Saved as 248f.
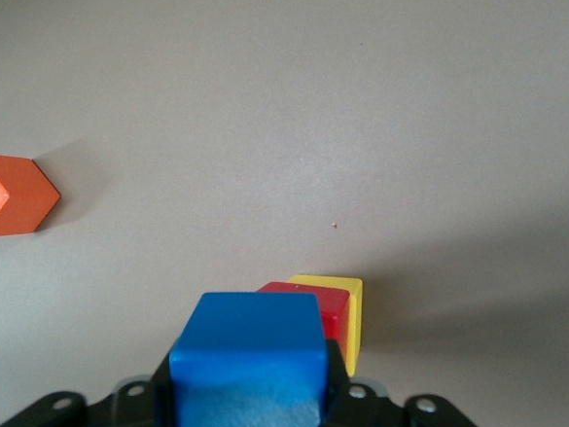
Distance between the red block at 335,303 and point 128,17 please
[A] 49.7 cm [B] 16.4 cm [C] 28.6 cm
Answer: C
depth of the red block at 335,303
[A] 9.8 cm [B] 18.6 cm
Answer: B
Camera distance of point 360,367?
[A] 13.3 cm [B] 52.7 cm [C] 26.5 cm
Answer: C
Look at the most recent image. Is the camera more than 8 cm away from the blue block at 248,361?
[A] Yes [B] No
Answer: A
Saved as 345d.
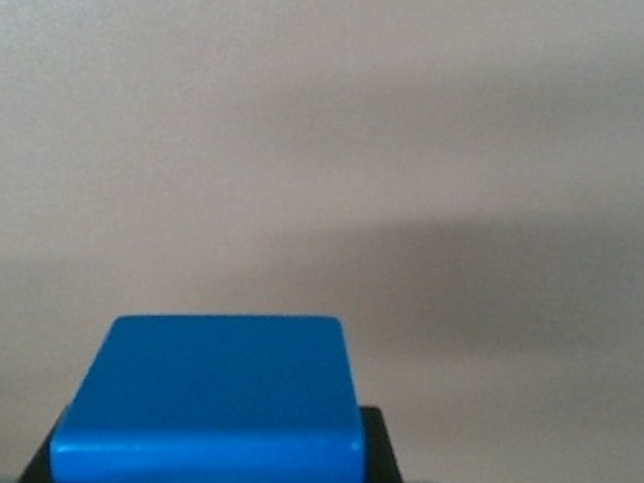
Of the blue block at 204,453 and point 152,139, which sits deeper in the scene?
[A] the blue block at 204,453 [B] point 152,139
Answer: B
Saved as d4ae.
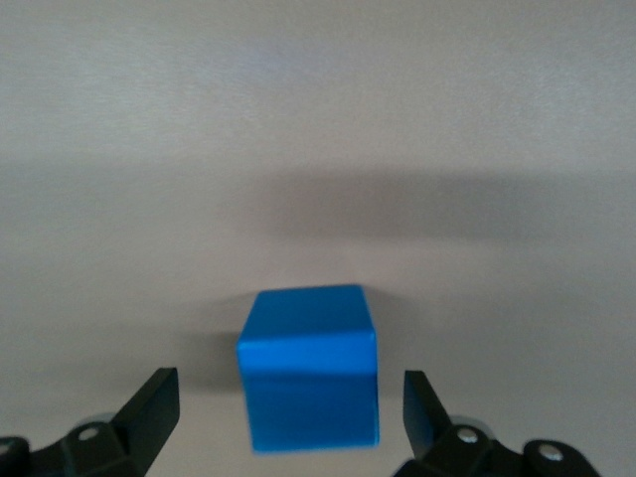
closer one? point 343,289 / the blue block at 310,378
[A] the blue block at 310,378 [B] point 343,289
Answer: A
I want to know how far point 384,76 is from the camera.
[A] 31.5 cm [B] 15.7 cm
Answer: B
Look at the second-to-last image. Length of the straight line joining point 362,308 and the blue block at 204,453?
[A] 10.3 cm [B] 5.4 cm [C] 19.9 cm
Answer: C
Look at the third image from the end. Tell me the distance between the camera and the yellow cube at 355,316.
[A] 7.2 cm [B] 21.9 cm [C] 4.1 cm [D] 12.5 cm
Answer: B
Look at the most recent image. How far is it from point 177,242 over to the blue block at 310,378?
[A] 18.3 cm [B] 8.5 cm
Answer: B
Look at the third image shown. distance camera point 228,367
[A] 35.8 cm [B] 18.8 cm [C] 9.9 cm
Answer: B
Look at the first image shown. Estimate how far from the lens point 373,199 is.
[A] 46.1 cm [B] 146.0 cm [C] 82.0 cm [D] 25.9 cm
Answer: D
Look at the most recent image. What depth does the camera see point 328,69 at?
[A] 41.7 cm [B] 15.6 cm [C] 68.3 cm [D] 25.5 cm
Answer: B
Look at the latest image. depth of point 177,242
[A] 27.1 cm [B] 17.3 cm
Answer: B
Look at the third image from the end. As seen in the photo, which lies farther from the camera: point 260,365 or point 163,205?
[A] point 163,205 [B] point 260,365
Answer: A
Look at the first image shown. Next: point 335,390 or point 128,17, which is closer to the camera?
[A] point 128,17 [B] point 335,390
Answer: B
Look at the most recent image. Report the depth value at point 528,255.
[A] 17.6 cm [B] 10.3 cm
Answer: A
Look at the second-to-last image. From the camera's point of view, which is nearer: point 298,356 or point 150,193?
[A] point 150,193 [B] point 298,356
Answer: B
